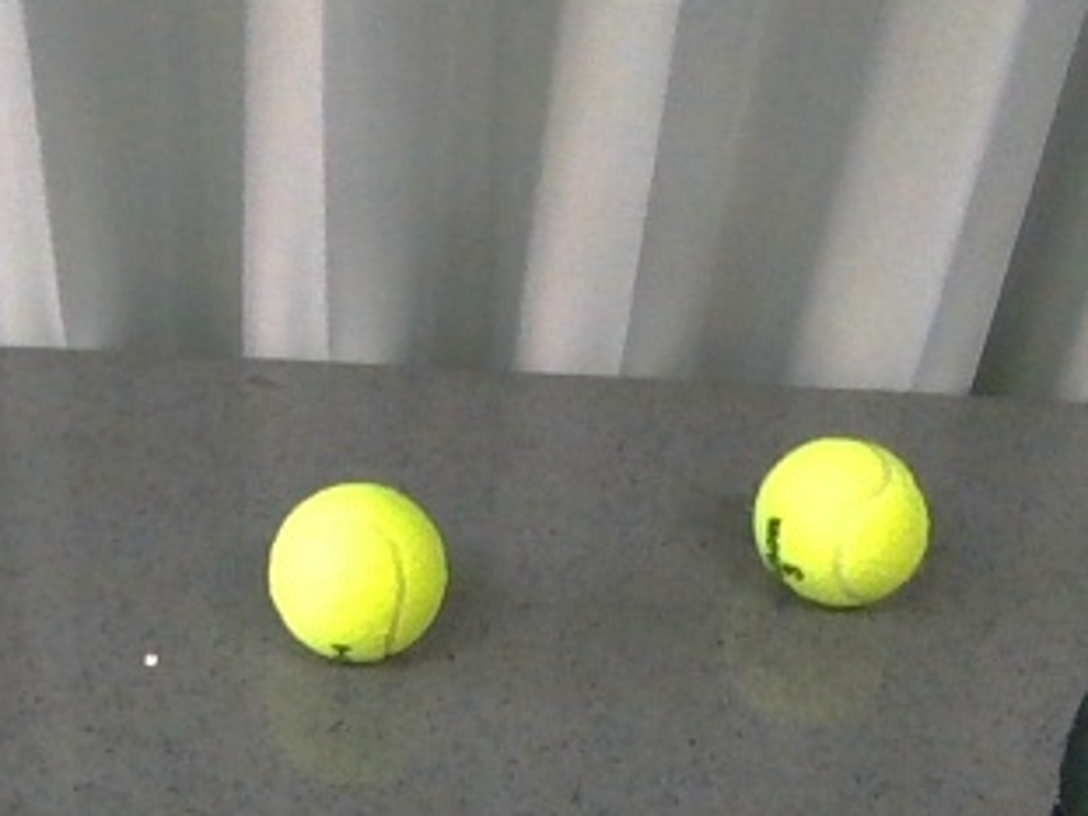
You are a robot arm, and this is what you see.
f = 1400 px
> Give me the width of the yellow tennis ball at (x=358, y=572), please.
Roughly 2.6 inches.
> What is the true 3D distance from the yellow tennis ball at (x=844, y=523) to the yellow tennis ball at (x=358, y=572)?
Roughly 7.9 inches.
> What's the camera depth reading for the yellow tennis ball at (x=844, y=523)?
The yellow tennis ball at (x=844, y=523) sits about 21.9 inches away.
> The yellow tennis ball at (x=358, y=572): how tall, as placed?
Its top is 2.4 inches up.
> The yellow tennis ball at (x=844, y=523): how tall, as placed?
It's 2.4 inches tall.
